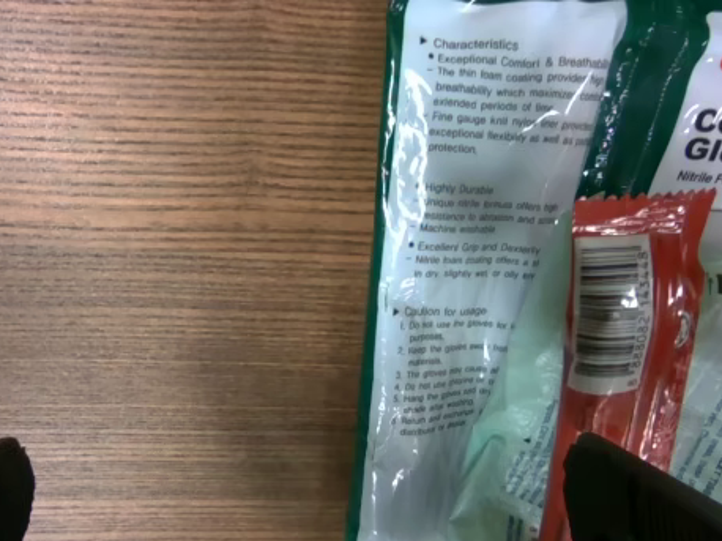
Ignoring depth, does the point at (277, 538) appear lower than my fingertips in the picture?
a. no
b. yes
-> b. yes
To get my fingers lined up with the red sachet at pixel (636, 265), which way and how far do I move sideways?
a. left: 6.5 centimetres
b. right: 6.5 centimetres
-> b. right: 6.5 centimetres
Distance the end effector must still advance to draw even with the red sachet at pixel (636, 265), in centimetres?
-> 1.8 centimetres
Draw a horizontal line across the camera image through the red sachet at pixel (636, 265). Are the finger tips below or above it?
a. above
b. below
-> b. below
